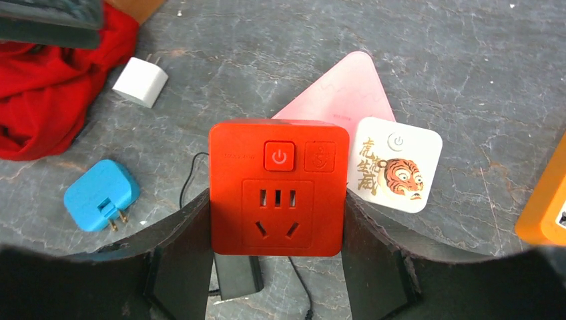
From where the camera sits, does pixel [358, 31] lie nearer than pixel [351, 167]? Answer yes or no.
no
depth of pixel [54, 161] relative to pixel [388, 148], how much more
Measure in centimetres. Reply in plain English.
Looks like 13.2 cm.
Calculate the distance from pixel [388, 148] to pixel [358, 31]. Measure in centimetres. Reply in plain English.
I get 19.0 cm.
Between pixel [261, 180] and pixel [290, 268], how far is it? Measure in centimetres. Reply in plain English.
Around 17.2 cm.
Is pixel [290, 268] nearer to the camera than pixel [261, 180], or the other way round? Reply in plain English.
Pixel [261, 180] is closer.
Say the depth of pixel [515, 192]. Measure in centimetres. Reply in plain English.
Maybe 26.0 cm.
